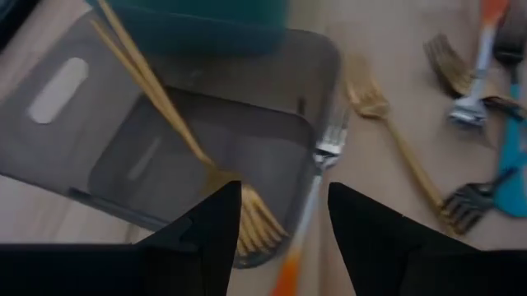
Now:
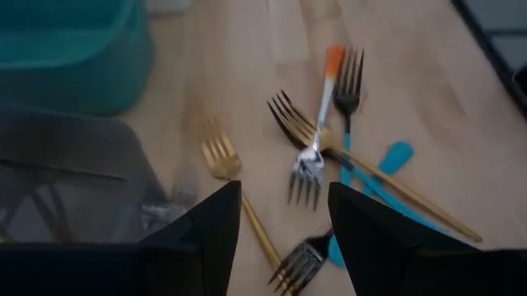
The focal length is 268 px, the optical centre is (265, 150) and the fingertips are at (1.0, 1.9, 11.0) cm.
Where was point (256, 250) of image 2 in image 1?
[410, 187]
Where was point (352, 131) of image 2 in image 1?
[520, 82]
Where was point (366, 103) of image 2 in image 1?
out of view
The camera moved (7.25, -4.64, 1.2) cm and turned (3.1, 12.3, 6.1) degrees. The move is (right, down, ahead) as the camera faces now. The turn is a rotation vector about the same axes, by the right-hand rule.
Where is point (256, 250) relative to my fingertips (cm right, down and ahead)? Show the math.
In image 1: (410, 187)
Lens distortion: small
Without the rotation = (410, 187) rotated by (-3.1, -12.3, -6.1) degrees = (347, 187)
Parallax in x = 347 - 256 = 91 px
Pixels from centre = 347 - 265 = 82 px
Depth = (focal length * move right - pixels from centre * move ahead) / parallax = (268 * 7.25 - 82 * 1.2) / 91 = (1943 - 98.4) / 91 = 1844.6 / 91 = 20.3 cm
Right of the camera = (x - centre x) * depth / focal length = (256 - 265) * 20.3 / 268 = -0.7 cm
Down from the camera = (y - centre y) * depth / focal length = (250 - 150) * 20.3 / 268 = 7.6 cm
Offset = (right, down, depth) - fingertips = (-0.7, 7.6, 20.3) - (1.0, 1.9, 11.0) = (-1.7, 5.7, 9.3) cm
Would closing now pinch that exact spot? no
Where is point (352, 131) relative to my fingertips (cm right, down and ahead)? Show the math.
In image 1: (520, 82)
Lens distortion: small
Without the rotation = (520, 82) rotated by (-3.1, -12.3, -6.1) degrees = (419, 87)
Parallax in x = 419 - 352 = 67 px
Pixels from centre = 419 - 265 = 154 px
Depth = (focal length * move right - pixels from centre * move ahead) / parallax = (268 * 7.25 - 154 * 1.2) / 67 = (1943 - 184.8) / 67 = 1758.2 / 67 = 26.2 cm
Right of the camera = (x - centre x) * depth / focal length = (352 - 265) * 26.2 / 268 = 8.5 cm
Down from the camera = (y - centre y) * depth / focal length = (131 - 150) * 26.2 / 268 = -1.9 cm
Offset = (right, down, depth) - fingertips = (8.5, -1.9, 26.2) - (1.0, 1.9, 11.0) = (7.5, -3.8, 15.2) cm
Would closing now pinch that exact spot? no
